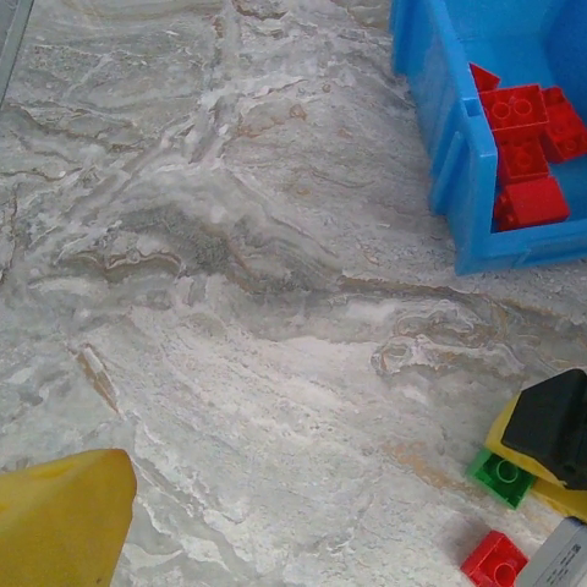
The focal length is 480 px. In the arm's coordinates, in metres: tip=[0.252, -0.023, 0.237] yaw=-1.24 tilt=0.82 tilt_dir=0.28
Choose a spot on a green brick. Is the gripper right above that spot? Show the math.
Green brick: pixel (499, 476)
Where the gripper would land: (349, 480)
Gap right in the picture ≈ 0.090 m
Gap up in the picture ≈ 0.002 m
Picture right, in the arm's axes = (cos(yaw), sin(yaw)) = (cos(-1.24), sin(-1.24)) = (0.325, -0.946)
Picture up, in the arm's axes = (-sin(yaw), cos(yaw)) = (0.946, 0.325)
Move = gap right * picture right + gap up * picture up = 0.090 * (0.325, -0.946) + 0.002 * (0.946, 0.325) = (0.031, -0.084) m
Target = tip + move = (0.252, -0.023) + (0.031, -0.084) = (0.283, -0.107) m
Length of the move = sqrt(0.031^2 + (-0.084)^2) = 0.090 m
Lined up (within 0.02 m)? 0.090 >= 0.02, so no
